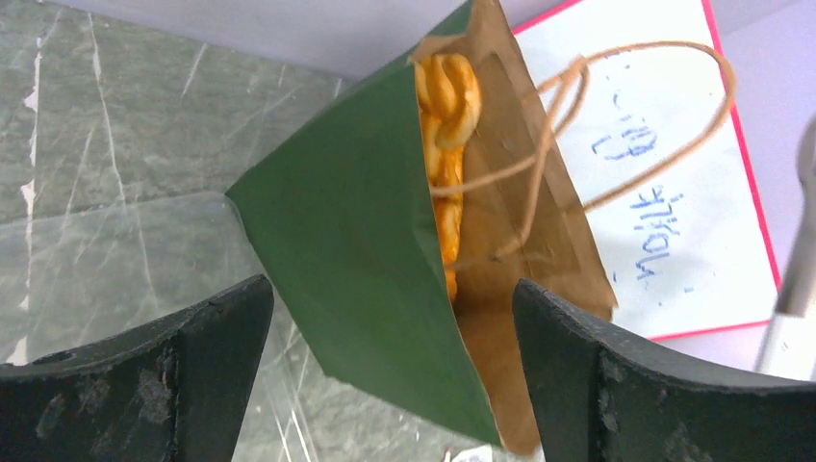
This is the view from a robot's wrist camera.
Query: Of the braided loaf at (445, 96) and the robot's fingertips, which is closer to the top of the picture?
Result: the braided loaf at (445, 96)
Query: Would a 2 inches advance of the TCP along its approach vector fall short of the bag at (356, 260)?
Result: yep
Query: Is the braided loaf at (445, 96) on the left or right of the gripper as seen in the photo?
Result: right
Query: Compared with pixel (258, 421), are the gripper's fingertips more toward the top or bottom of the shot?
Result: top
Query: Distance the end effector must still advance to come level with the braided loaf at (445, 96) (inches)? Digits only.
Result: 6.6
